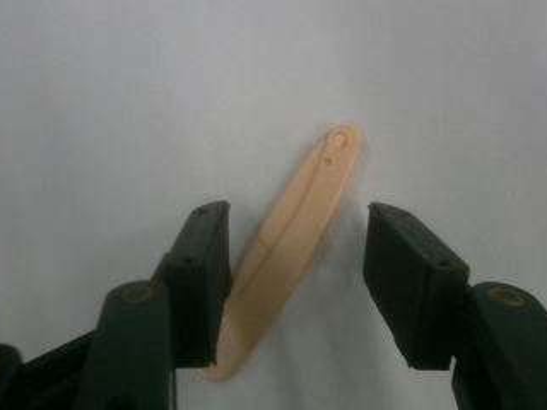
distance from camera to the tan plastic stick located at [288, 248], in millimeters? 108 millimeters
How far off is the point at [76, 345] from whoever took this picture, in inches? 2.4 inches
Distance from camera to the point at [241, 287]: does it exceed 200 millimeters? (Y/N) N
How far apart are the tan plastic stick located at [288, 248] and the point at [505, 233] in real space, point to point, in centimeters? 6.9 centimeters
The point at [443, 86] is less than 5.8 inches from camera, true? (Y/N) Y
